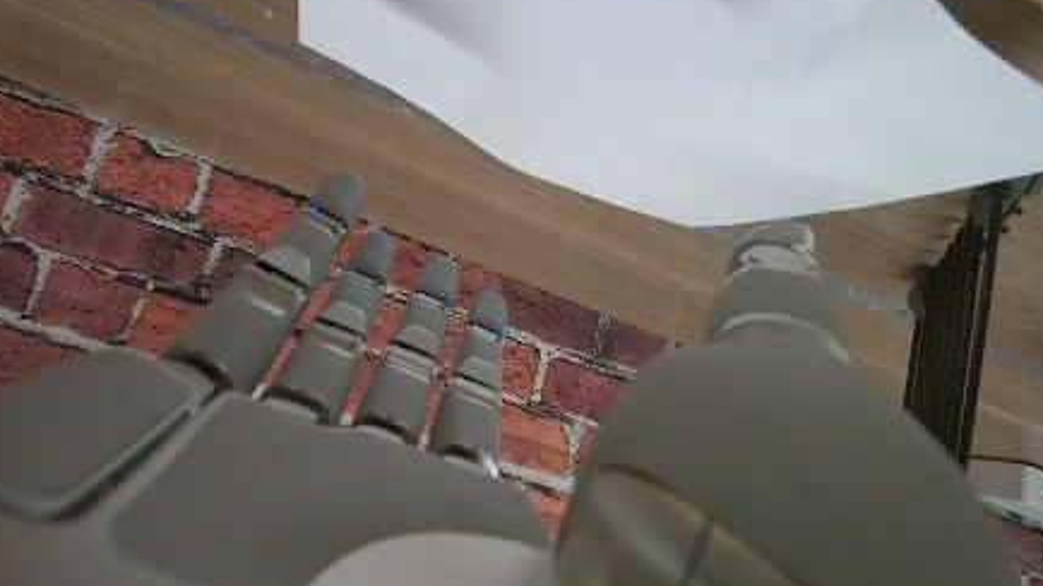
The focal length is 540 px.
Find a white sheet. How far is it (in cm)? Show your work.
Position in the image: (645, 13)
Edge pixels: (301, 37), (969, 37)
Apparent size = 969 - 301 = 668 px
Physical size ~ 29.4 cm
Distance from the camera = focal length * physical size / apparent size = 540 * 29.4 / 668 = 23.8 cm
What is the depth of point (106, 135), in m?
0.553
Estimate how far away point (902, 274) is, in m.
0.342
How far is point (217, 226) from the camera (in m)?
0.566
